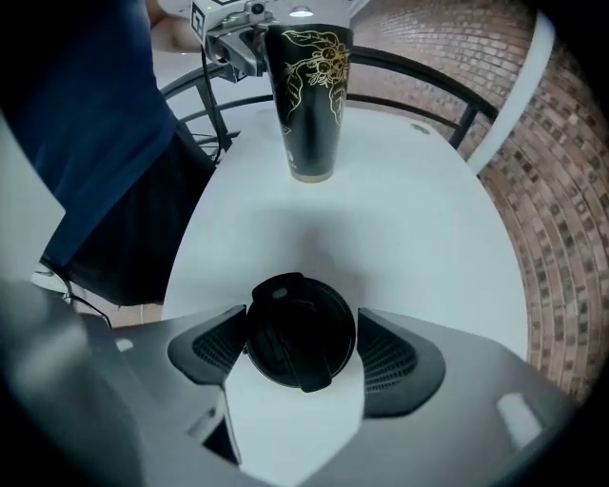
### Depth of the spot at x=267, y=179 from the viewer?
20.4cm.

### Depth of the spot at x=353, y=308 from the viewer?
12.8cm.

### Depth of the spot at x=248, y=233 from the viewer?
16.7cm.

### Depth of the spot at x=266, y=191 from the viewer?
19.4cm.

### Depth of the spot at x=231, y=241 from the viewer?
16.4cm.

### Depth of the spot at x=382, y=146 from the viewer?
24.1cm.

